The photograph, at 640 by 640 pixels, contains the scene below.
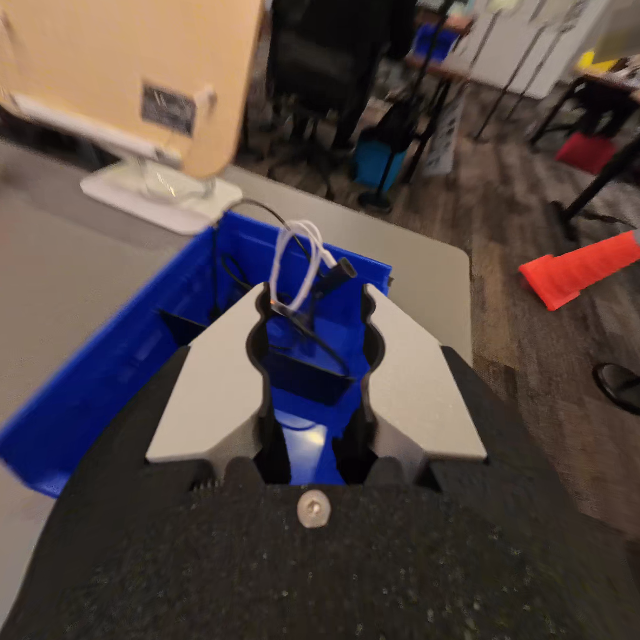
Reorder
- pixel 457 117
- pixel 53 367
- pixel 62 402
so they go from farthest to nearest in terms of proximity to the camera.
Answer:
1. pixel 457 117
2. pixel 53 367
3. pixel 62 402

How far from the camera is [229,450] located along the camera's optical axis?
2.60 inches

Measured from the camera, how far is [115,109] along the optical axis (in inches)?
13.29

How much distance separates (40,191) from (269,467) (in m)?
0.55

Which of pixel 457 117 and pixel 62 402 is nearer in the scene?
pixel 62 402

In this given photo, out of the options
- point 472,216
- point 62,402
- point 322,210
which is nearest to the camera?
point 62,402

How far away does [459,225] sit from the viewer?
76.00 inches

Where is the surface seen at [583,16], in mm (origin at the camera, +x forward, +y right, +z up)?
(4028, 3840, 4421)

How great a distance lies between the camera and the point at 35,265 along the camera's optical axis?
14.27 inches

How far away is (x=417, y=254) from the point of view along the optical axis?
1.722 feet

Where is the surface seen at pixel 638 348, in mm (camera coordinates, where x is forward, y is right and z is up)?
(1490, 1665, -144)

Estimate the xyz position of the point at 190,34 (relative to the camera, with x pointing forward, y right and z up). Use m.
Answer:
(0.299, -0.140, 0.309)

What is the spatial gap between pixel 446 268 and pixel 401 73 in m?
4.08

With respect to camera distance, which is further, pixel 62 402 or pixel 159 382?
pixel 62 402

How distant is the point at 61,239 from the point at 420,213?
197.2cm

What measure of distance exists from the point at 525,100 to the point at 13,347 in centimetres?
702.3

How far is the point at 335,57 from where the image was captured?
134.6 cm

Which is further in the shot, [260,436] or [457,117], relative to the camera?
[457,117]

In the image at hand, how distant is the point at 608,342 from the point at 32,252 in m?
2.19

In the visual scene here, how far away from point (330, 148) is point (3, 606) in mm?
2548

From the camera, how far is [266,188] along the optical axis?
0.56 metres

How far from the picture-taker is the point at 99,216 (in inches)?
17.16

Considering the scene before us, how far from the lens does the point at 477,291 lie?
1.54 m
